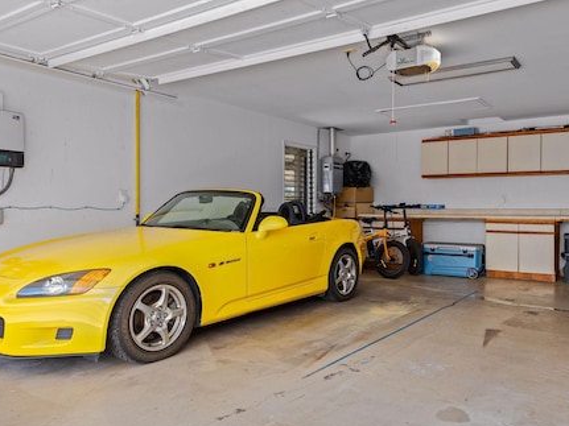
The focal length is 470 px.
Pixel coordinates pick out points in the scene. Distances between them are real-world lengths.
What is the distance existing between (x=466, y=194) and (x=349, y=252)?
371cm

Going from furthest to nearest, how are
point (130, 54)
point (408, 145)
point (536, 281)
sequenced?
point (408, 145)
point (536, 281)
point (130, 54)

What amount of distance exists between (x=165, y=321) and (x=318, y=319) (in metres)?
1.47

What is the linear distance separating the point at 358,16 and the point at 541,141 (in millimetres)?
4902

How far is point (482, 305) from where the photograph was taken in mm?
4735

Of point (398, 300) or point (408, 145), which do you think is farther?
point (408, 145)

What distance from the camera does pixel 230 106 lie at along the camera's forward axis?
21.4ft

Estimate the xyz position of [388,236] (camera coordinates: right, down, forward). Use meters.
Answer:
(1.55, 0.35, 6.85)

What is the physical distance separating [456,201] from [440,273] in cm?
163

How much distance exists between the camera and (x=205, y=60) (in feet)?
14.2

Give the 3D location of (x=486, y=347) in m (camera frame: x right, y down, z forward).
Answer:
(1.47, 0.98, 3.30)

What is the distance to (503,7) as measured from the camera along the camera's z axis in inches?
111

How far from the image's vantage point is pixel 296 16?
3.21 metres

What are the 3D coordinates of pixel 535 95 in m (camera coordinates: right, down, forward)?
(3.12, -1.46, 5.56)

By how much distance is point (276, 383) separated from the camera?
273cm

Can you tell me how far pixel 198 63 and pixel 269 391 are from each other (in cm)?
311

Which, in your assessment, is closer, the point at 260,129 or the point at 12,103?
the point at 12,103

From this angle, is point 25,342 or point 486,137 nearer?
point 25,342

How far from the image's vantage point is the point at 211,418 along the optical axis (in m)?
2.32

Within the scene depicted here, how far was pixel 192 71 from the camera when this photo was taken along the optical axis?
15.3 feet

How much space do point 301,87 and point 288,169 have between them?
7.88ft

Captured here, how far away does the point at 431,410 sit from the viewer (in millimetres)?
2317

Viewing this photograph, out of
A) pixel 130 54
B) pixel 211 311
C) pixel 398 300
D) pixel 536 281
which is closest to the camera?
pixel 211 311
